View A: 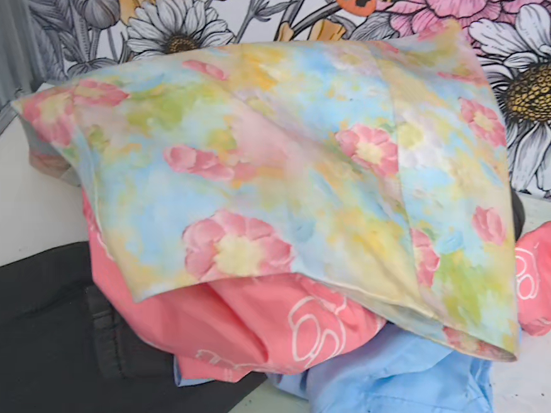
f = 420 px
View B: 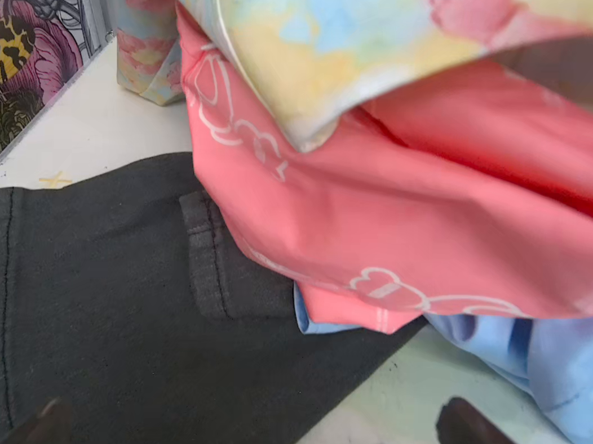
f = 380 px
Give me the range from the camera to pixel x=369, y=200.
125 millimeters
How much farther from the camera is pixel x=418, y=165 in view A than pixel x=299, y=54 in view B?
212 millimeters
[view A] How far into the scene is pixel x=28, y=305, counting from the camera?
340 millimeters
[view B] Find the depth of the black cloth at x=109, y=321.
197 millimeters
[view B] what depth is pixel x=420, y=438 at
194 millimeters
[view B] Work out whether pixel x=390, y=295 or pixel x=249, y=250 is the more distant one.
pixel x=249, y=250
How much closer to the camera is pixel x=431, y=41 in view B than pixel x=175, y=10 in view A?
436 millimeters
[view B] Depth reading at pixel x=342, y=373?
201 millimeters
